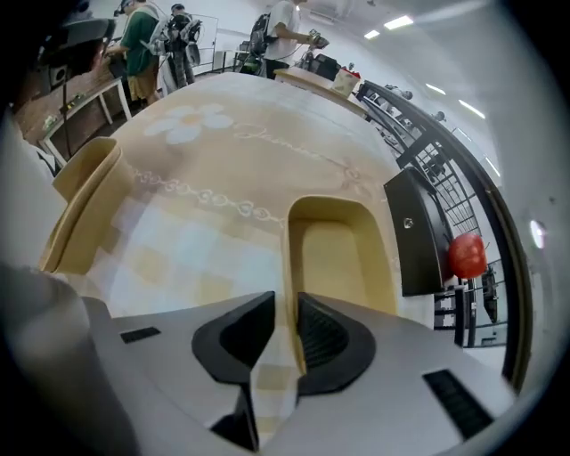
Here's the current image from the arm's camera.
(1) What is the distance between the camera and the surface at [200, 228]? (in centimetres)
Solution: Seen from the camera, the surface at [200, 228] lies at a depth of 12.6 centimetres.
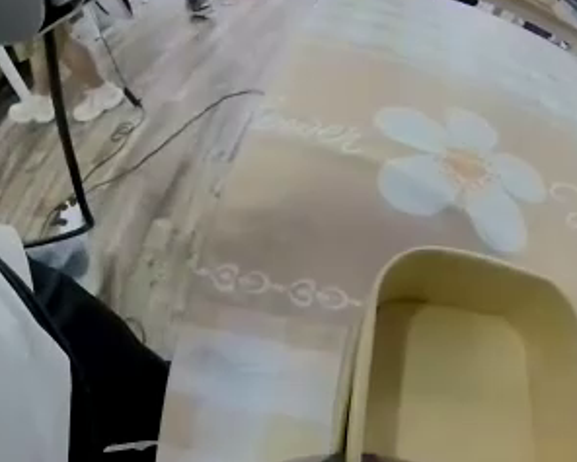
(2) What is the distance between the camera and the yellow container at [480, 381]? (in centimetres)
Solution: Seen from the camera, the yellow container at [480, 381] lies at a depth of 11.5 centimetres.
